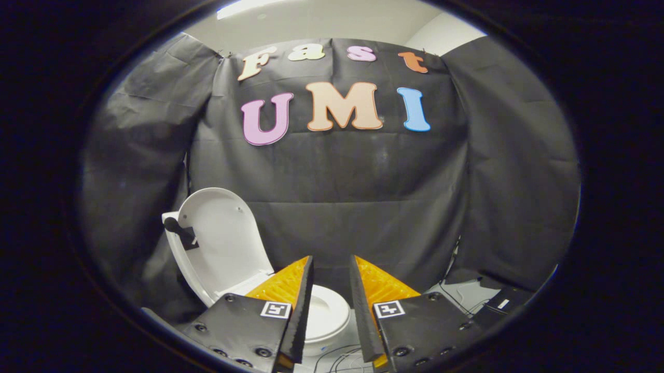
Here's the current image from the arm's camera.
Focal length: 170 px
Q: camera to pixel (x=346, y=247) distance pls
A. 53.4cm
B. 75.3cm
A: B.
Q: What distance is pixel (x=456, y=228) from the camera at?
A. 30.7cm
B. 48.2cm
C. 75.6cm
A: C.
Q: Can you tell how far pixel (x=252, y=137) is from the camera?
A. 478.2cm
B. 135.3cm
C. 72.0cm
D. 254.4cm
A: C.
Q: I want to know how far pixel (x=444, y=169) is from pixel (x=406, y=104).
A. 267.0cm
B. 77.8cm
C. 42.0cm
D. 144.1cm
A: C.
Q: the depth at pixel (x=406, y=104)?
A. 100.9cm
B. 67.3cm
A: B.
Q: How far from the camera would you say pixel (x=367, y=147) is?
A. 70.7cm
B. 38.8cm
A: A.
